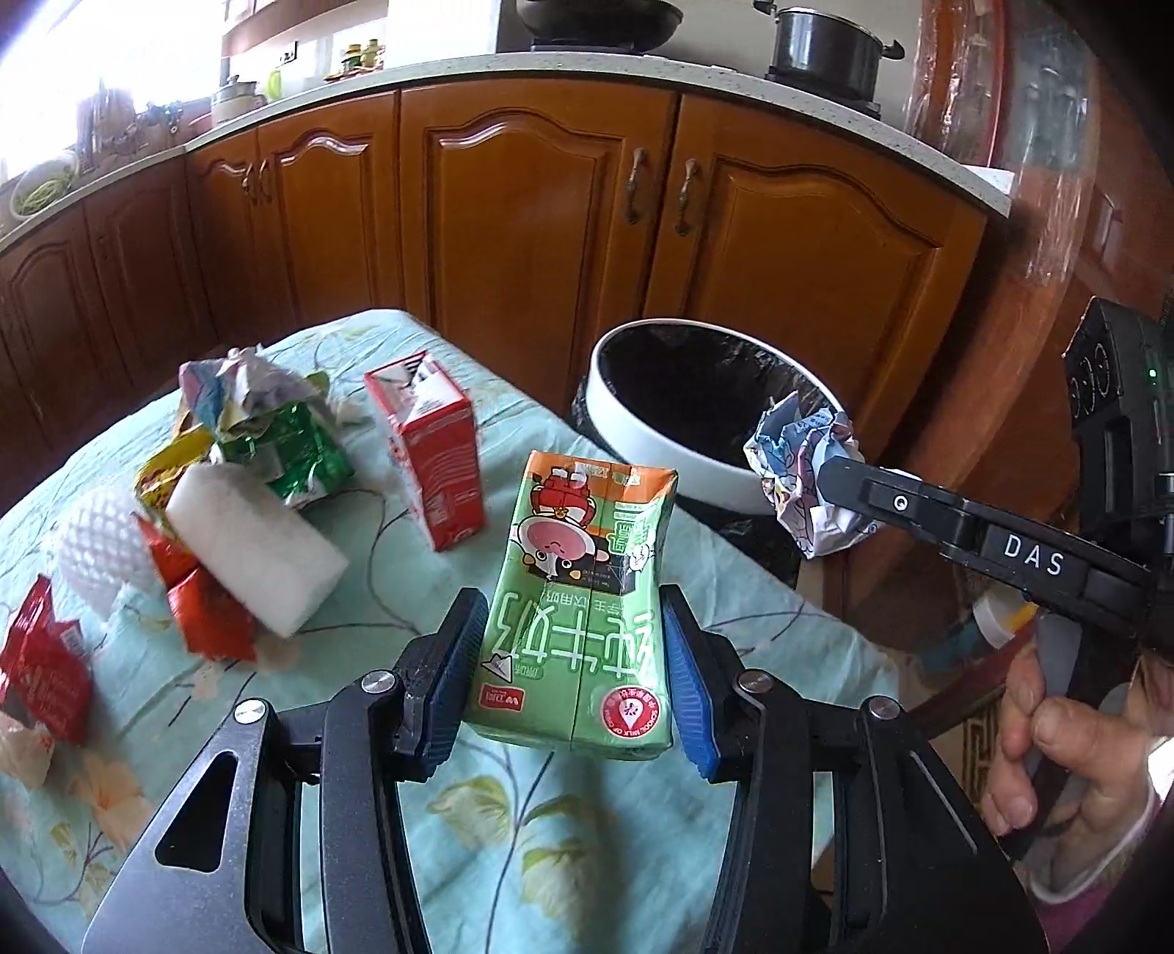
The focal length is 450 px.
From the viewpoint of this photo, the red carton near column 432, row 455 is 17.3cm away.
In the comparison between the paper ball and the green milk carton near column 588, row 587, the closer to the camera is the green milk carton.
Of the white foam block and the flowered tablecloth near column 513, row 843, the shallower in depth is the flowered tablecloth.
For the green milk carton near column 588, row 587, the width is 4.1cm.
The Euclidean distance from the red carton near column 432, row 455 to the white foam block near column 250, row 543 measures 8.4cm.
